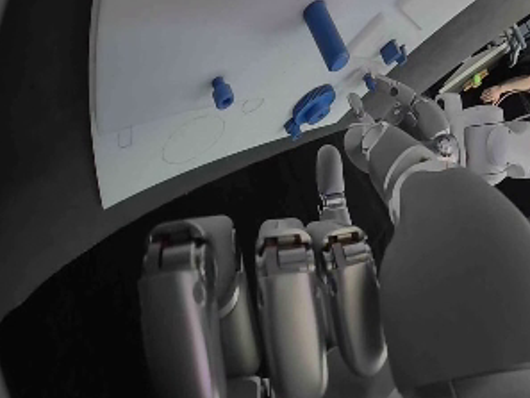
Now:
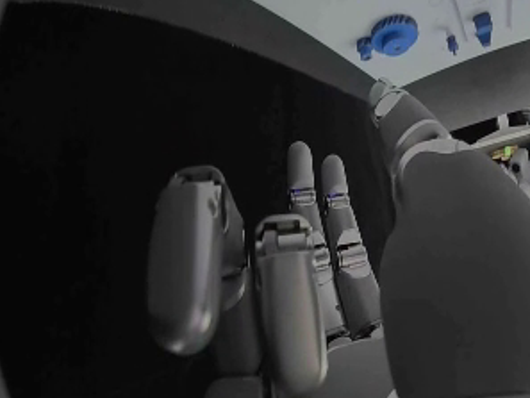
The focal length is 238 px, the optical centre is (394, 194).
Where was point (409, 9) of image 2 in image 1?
[318, 83]
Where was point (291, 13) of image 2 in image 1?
[219, 153]
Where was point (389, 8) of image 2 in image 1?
[297, 95]
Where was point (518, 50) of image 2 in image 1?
[442, 31]
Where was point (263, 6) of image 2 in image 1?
[195, 167]
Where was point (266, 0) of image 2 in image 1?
[195, 163]
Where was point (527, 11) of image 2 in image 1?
[433, 11]
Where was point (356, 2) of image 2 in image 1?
[266, 113]
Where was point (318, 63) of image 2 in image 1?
[260, 153]
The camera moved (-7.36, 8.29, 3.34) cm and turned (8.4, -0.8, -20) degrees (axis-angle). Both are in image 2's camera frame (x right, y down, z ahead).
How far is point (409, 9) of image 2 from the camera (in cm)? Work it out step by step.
Match in image 1: (318, 83)
Lens distortion: too large to triangulate
Depth by eye ≈ 25.0 cm
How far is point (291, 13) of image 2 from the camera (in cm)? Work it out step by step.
Match in image 1: (219, 153)
Lens distortion: too large to triangulate
Depth by eye ≈ 21.2 cm
